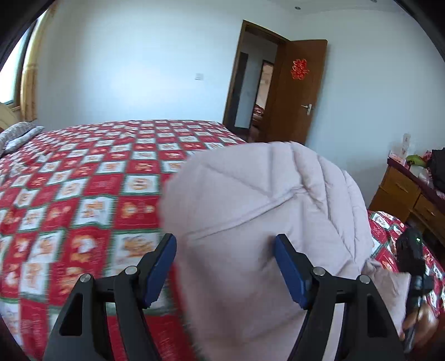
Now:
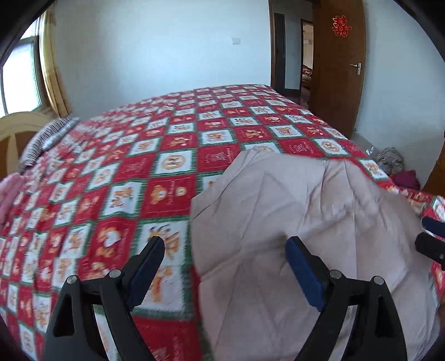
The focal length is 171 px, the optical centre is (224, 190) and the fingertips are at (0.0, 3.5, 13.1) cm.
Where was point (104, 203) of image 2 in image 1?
[75, 213]
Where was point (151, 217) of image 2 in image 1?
[123, 228]
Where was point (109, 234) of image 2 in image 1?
[84, 241]
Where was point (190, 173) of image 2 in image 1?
[156, 194]
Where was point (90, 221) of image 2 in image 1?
[62, 228]
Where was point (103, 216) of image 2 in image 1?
[75, 225]
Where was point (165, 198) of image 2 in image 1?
[135, 213]
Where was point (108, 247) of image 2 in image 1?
[83, 253]
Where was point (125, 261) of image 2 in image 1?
[103, 265]
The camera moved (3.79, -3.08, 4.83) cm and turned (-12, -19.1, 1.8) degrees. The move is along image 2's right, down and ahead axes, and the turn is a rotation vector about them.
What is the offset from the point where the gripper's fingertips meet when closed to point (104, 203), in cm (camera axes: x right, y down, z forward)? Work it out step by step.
Match in image 1: (75, 213)
Lens distortion: too large to triangulate
Estimated depth ≈ 26.6 cm
Right of the camera ≈ -22.9 cm
Down from the camera ≈ 2.4 cm
From the fingertips = (right, down, depth) - fingertips = (-22.9, 2.4, 26.6) - (0.0, 3.5, 13.1) = (-22.9, -1.1, 13.5) cm
Would the fingertips close on that exact spot? no
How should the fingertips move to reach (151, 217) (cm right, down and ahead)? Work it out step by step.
Match in image 1: (123, 228)
Lens distortion: too large to triangulate
Estimated depth ≈ 24.2 cm
Right of the camera ≈ -11.2 cm
Down from the camera ≈ 4.0 cm
From the fingertips = (right, down, depth) - fingertips = (-11.2, 4.0, 24.2) - (0.0, 3.5, 13.1) = (-11.2, 0.5, 11.1) cm
Would the fingertips close on that exact spot? no
